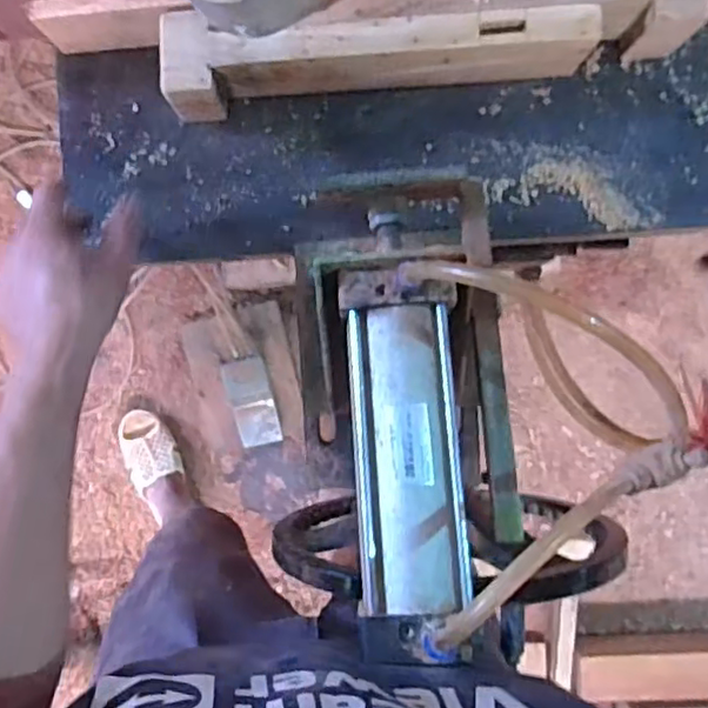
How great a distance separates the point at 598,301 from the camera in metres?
1.317

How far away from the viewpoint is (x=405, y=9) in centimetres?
51.4

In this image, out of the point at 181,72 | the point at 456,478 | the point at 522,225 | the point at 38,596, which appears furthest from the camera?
the point at 522,225

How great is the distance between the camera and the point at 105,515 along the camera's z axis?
4.293 feet

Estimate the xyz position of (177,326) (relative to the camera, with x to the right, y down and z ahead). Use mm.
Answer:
(-335, -53, 1308)

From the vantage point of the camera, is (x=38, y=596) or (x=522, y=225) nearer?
(x=38, y=596)

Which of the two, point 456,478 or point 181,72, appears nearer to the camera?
point 456,478

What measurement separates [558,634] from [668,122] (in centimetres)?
96.8

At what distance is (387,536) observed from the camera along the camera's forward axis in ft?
1.472

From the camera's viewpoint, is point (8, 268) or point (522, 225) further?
point (522, 225)

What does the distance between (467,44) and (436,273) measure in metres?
0.188

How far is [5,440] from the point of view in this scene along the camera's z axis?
419 mm

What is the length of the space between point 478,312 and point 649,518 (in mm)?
976

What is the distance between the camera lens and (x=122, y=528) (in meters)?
1.311

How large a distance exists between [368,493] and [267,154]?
11.52 inches

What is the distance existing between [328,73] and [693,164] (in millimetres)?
290

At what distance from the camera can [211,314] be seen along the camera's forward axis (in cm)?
129.5

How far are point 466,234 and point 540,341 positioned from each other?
0.232 m

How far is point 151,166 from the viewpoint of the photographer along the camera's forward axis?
58.1 centimetres

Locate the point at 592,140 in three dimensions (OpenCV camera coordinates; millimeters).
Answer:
(183, -169, 588)

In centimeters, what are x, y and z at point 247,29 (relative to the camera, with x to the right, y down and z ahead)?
(-4.6, -13.5, 29.3)

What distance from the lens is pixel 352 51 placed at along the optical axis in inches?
20.14

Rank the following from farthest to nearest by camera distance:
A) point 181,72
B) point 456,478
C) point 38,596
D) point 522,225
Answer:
point 522,225, point 181,72, point 456,478, point 38,596
